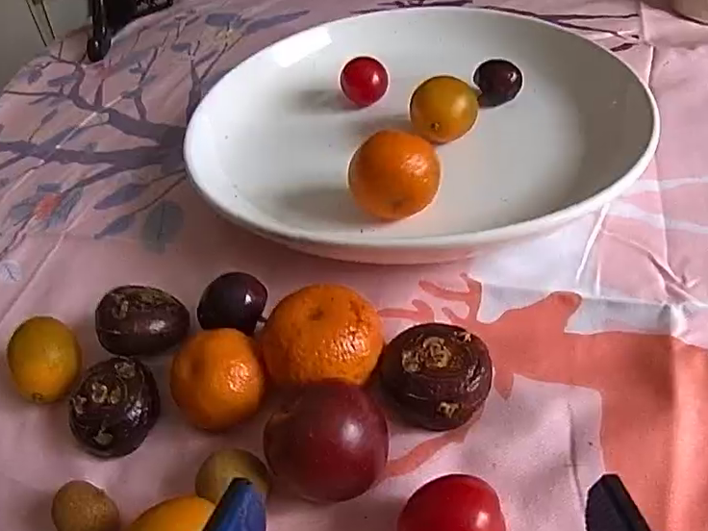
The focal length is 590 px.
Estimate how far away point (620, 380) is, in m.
0.21
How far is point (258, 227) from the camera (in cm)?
23.4
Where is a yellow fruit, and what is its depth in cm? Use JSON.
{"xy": [442, 107], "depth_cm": 28.7}
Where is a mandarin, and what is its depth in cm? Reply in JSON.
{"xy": [392, 172], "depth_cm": 24.8}
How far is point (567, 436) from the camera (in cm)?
20.2
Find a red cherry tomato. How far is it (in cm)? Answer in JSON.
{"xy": [362, 81], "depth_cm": 32.4}
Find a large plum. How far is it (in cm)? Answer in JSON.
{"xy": [325, 441], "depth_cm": 17.5}
